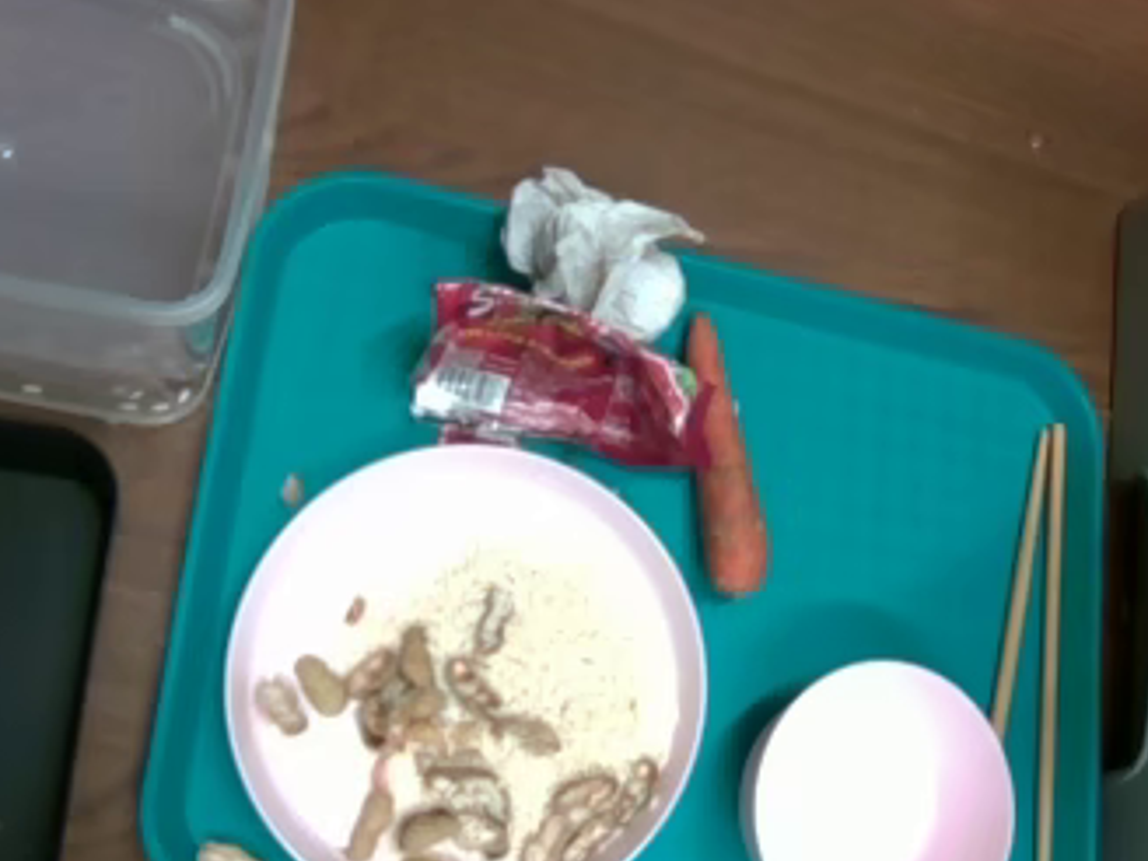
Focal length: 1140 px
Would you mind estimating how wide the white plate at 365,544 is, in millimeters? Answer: Maybe 186 millimeters.
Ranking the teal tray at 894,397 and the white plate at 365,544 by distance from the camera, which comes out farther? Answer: It would be the teal tray.
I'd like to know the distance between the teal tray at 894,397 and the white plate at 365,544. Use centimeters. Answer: About 26.2 centimeters, straight-line.
